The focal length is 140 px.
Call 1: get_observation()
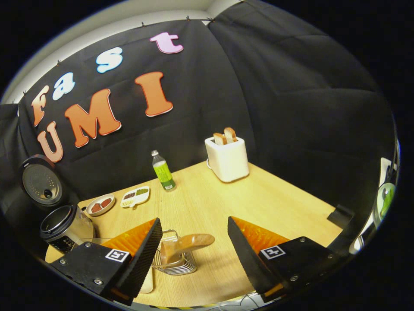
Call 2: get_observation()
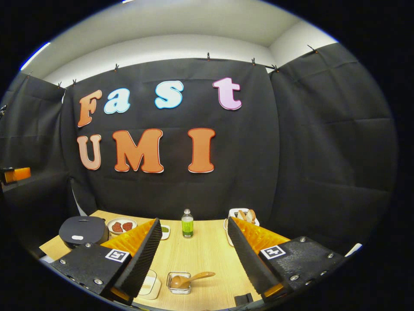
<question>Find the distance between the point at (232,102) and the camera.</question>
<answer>852mm</answer>
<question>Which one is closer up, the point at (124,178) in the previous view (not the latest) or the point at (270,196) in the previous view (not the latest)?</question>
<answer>the point at (270,196) in the previous view (not the latest)</answer>
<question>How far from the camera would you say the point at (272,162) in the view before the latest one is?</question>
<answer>831mm</answer>
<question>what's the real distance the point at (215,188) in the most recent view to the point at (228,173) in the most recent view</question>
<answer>140mm</answer>
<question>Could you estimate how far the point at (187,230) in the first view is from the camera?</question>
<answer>324mm</answer>
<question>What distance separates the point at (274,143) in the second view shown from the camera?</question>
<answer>892mm</answer>
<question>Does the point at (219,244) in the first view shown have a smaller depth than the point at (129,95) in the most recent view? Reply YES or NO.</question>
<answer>YES</answer>
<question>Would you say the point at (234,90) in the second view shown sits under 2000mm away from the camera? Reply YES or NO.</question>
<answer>YES</answer>
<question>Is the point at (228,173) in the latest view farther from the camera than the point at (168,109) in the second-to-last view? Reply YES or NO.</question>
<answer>YES</answer>
